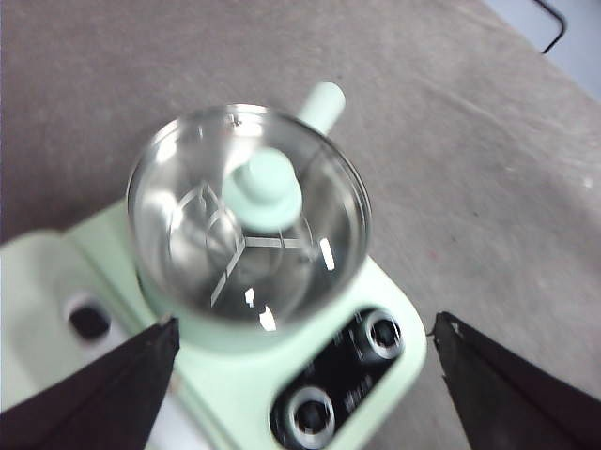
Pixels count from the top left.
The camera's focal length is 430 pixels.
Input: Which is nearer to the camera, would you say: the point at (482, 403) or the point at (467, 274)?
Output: the point at (482, 403)
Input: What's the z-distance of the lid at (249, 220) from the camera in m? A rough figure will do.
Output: roughly 0.25 m
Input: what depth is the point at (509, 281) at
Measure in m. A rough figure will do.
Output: roughly 0.49 m
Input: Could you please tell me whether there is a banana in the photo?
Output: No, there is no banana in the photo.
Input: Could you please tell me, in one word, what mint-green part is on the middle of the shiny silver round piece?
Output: Knob
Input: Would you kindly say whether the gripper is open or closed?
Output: The gripper is open.
